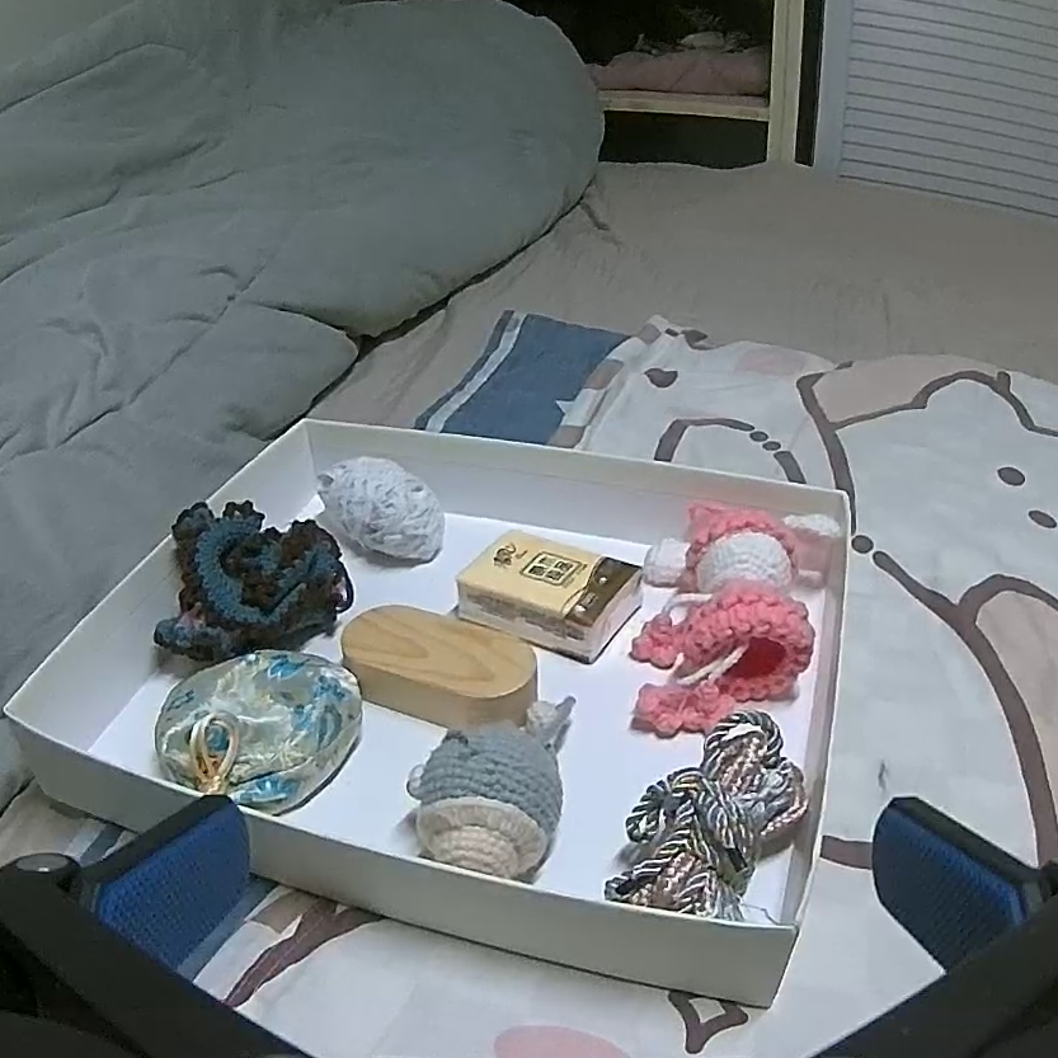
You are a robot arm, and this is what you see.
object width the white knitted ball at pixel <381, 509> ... 0.045 m
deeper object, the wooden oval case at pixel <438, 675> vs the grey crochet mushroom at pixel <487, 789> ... the wooden oval case
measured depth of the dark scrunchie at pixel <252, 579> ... 0.406 m
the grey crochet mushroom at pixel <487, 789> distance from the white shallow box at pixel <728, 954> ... 0.095 m
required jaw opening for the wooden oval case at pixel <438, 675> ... 0.048 m
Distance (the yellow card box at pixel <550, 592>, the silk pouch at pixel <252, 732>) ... 0.144 m
